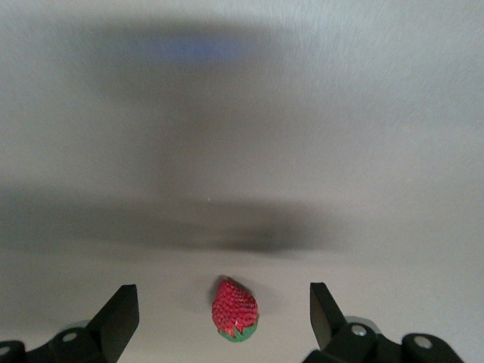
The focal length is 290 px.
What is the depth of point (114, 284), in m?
0.21
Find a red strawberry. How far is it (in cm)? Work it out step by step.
Position in the image: (234, 306)
Edges: (212, 303), (258, 319)
Size in the image = √((258 - 212)² + (319 - 303)²) = 49 px
Real size ≈ 3.2 cm
Depth = focal length · real size / size in the image = 290 · 3.2 / 49 = 18.9 cm
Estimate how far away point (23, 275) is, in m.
0.20
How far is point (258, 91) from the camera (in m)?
0.15
